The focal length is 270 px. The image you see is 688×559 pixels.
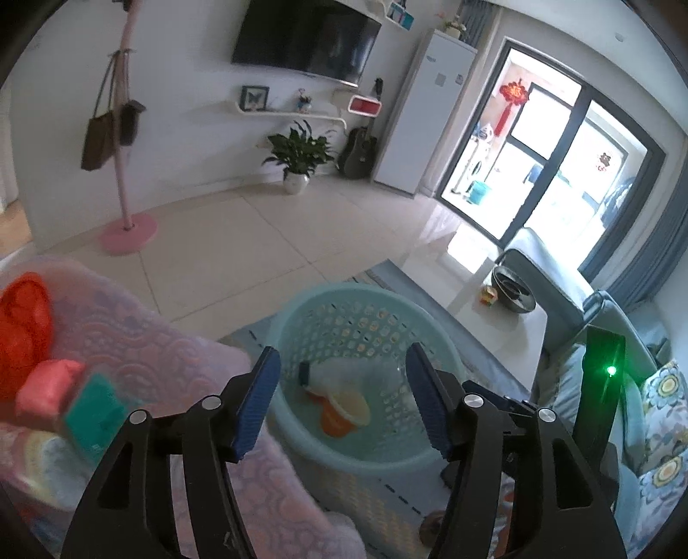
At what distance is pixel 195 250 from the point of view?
1196mm

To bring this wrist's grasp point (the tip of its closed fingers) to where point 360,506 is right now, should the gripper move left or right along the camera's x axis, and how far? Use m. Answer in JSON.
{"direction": "right", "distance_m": 0.030}

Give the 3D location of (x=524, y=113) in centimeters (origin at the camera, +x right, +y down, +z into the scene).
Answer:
(262.3, -249.7, 254.7)

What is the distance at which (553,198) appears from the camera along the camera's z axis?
7.558ft

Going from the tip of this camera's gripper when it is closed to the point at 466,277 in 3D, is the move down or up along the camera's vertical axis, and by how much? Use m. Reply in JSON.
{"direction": "up", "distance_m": 0.066}

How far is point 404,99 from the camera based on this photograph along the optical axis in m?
1.91

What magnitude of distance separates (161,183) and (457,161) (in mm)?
2774

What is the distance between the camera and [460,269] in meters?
1.05

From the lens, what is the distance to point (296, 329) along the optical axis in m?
0.34

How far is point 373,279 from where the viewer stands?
821mm

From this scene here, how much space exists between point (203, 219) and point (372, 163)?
1.73 m

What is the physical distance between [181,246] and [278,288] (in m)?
0.58

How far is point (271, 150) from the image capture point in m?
1.70

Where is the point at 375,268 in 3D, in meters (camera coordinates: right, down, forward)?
(0.104, -0.054, 0.862)

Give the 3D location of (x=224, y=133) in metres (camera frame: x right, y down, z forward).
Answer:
(-0.757, -0.961, 1.358)

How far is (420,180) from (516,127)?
220.7 cm

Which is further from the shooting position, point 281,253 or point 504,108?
point 504,108

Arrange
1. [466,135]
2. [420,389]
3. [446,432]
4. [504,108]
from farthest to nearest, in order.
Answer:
[504,108]
[466,135]
[420,389]
[446,432]

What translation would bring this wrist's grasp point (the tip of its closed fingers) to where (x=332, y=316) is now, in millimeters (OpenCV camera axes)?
(-17, 11, 260)

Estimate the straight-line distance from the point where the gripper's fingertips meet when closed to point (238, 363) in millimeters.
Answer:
118

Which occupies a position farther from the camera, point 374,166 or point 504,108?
point 504,108

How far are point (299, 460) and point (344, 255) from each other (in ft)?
4.08

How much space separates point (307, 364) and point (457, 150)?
2853 mm

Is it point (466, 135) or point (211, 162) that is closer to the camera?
point (211, 162)

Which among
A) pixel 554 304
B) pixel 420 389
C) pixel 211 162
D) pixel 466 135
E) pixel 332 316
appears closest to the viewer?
pixel 420 389

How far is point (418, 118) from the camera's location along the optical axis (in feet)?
6.49

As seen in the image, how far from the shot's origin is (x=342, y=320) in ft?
1.33
